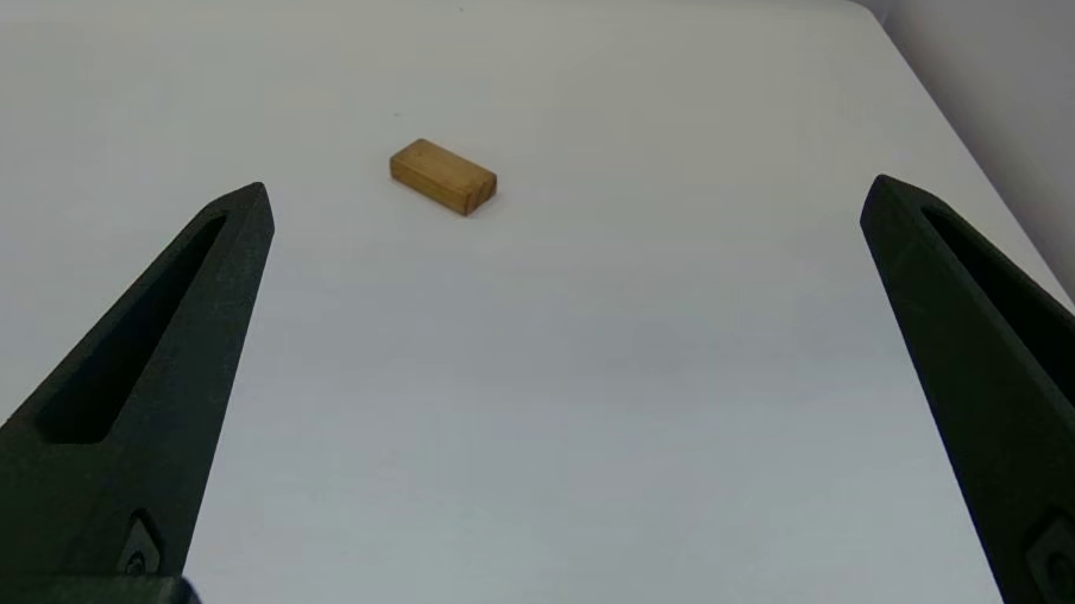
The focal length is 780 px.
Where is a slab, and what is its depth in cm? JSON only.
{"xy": [441, 177], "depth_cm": 43.4}
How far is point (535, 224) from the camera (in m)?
0.434
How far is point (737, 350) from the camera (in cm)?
36.8
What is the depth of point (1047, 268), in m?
0.425
